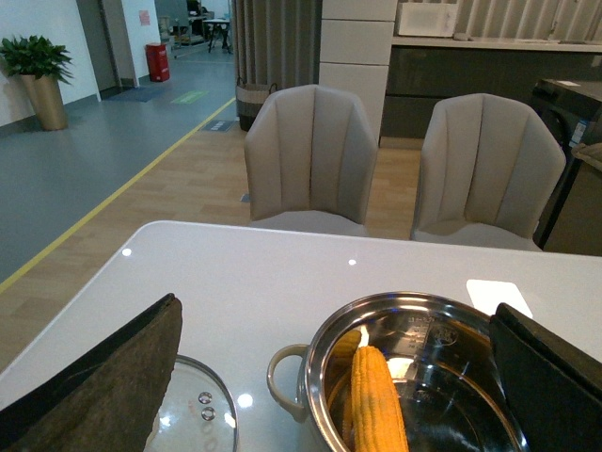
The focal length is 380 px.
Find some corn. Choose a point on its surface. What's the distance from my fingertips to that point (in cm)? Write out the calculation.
Where the fingertips would meet: at (333, 310), depth ≈ 10.2 cm
Corn: at (379, 427), depth ≈ 30.6 cm
Forward = object depth − fingertip depth = 30.6 − 10.2 = 20.4 cm
Right of the fingertips ≈ 5.6 cm
Down from the fingertips ≈ 14.0 cm
Straight-line distance = √(forward² + right² + down²) = √(20.4² + 5.6² + 14.0²) = 25.4 cm
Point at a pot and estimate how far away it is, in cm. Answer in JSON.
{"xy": [431, 338], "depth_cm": 41.1}
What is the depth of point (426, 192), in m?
1.330
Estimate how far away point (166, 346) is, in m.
0.089
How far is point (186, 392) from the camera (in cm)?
47.2
